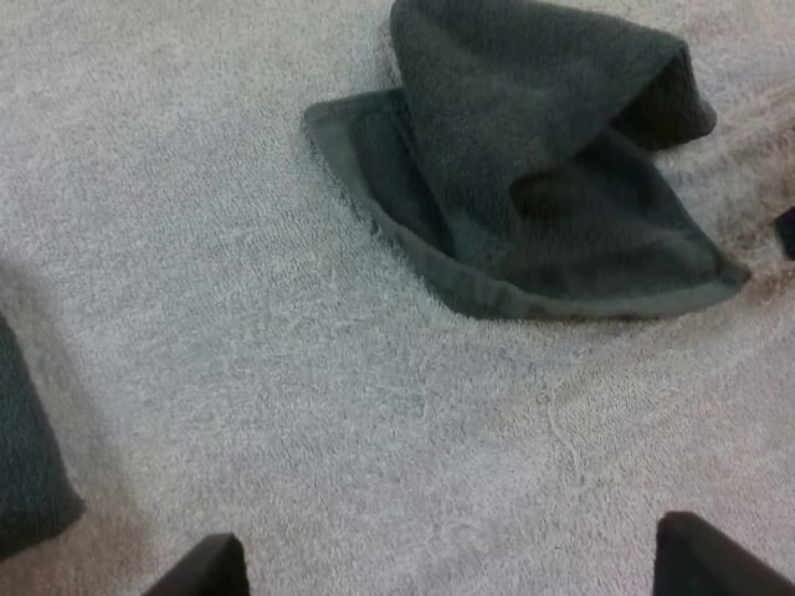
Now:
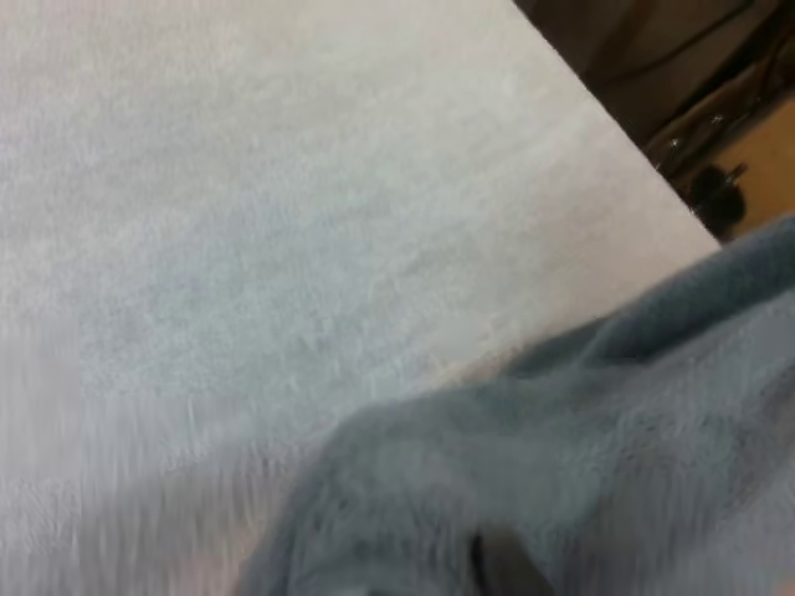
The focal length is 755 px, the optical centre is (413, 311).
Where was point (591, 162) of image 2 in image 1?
out of view
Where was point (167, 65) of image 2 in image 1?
out of view
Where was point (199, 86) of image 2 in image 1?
out of view
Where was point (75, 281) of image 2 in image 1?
[328, 27]
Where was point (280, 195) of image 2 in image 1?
out of view
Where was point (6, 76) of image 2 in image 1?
out of view
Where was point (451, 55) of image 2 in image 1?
out of view
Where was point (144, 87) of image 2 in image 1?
out of view
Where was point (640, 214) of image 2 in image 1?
out of view
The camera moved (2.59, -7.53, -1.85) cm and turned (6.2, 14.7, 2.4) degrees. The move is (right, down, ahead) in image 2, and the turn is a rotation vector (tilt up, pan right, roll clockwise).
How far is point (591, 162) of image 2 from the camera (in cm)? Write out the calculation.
Same point in image 1: out of view, so can't triangulate
Estimated depth ≈ 54.0 cm
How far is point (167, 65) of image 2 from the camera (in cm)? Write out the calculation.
Same point in image 1: out of view, so can't triangulate
Estimated depth ≈ 44.2 cm
